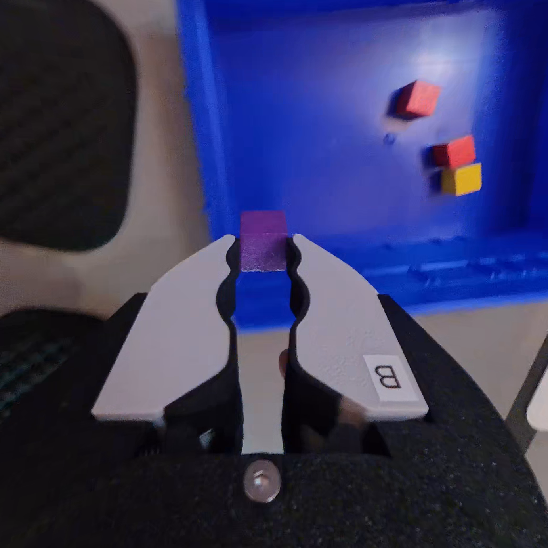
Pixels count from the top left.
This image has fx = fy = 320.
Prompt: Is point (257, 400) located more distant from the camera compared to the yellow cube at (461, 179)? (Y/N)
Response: Y.

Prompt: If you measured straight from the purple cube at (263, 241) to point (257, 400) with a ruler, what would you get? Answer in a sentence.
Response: The estimated distance from point (257, 400) to the purple cube at (263, 241) is 25.7 cm.

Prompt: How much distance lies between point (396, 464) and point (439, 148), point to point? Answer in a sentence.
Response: Taking depth into account, point (396, 464) and point (439, 148) are 26.6 cm apart.

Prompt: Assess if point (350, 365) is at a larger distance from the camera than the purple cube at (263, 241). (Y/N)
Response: N.

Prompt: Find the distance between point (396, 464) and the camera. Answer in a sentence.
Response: The scene depth at point (396, 464) is 5.5 cm.

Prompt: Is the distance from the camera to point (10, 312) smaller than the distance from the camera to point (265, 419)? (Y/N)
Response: Y.

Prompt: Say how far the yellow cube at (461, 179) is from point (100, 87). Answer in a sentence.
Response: Measured point to point, the yellow cube at (461, 179) and point (100, 87) are 28.0 cm apart.

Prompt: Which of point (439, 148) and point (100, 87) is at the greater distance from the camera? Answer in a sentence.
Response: Between point (439, 148) and point (100, 87), the one lying at greater depth is point (439, 148).

